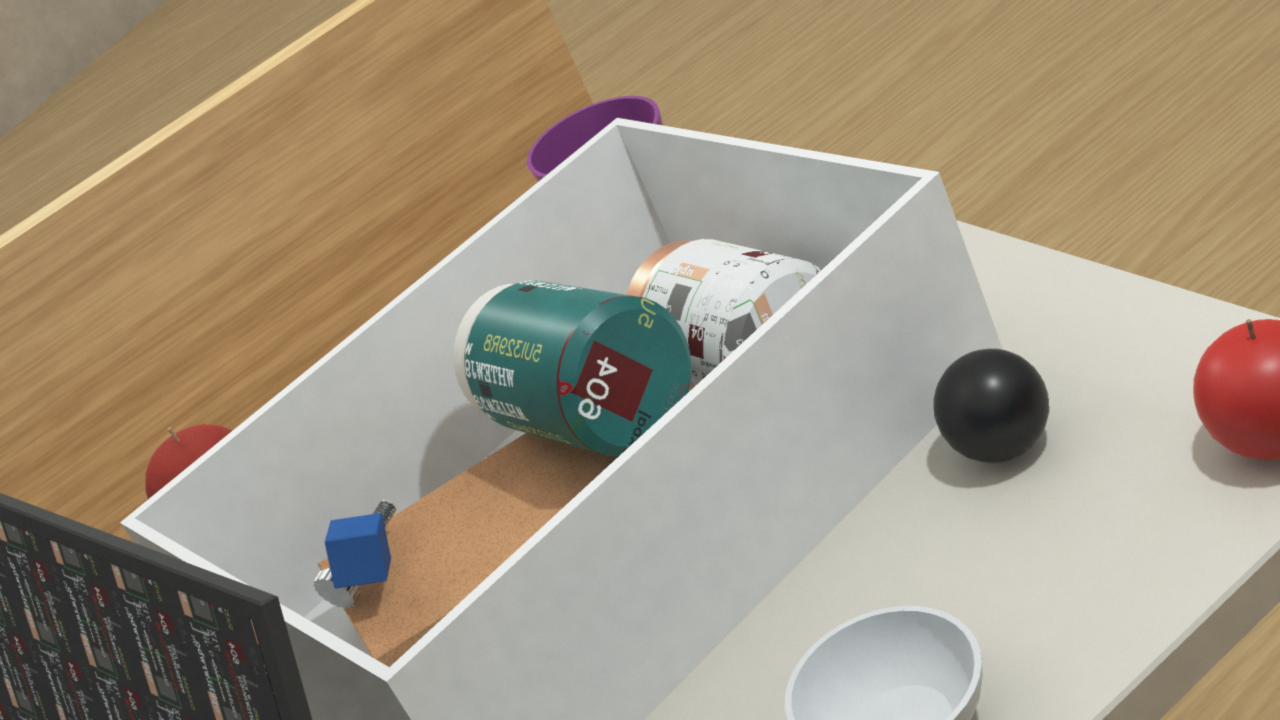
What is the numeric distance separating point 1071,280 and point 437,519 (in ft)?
1.216

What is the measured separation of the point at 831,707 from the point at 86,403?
68.1cm

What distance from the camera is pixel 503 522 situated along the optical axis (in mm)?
1024

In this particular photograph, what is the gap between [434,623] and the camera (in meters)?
0.980

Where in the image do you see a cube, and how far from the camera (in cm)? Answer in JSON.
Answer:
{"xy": [358, 550], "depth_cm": 98.0}

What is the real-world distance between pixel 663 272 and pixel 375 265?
427 millimetres

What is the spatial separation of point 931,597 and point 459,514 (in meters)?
0.264

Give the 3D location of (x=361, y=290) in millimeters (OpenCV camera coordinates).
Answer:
(-206, -51, 1452)

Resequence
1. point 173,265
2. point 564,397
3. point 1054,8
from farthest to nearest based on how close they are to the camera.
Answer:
point 1054,8 → point 173,265 → point 564,397

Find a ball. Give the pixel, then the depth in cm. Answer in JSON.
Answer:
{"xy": [991, 405], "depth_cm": 94.8}

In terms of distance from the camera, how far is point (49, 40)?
14.241 ft

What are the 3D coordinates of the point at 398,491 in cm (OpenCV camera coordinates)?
(-13.9, 7.6, 113.0)

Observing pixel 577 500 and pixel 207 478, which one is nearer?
pixel 577 500

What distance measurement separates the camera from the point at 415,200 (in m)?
1.457

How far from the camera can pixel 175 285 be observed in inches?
53.90

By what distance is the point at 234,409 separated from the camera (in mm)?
1420

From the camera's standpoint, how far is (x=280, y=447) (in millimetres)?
1074

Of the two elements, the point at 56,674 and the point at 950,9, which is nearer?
the point at 56,674

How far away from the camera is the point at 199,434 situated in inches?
47.01
